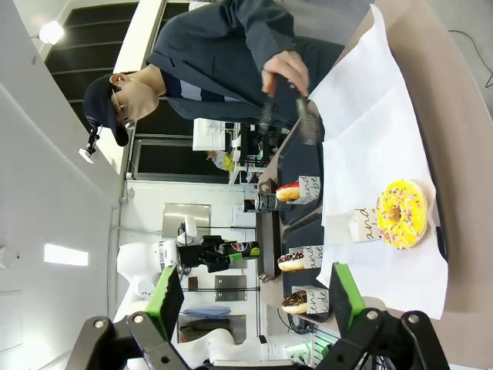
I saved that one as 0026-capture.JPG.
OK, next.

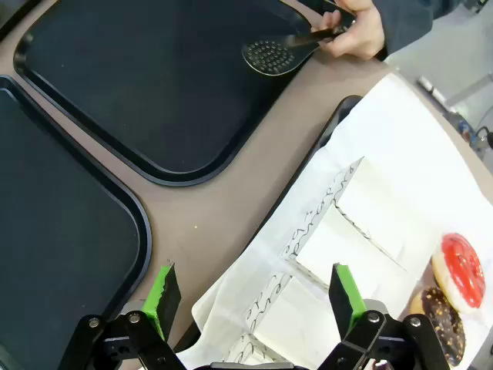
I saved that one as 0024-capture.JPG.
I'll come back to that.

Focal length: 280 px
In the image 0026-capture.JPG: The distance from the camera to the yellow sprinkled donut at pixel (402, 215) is 1.1ft.
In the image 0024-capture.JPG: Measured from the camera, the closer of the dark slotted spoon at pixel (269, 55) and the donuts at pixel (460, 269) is the donuts.
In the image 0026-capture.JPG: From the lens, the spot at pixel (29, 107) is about 5.4ft away.
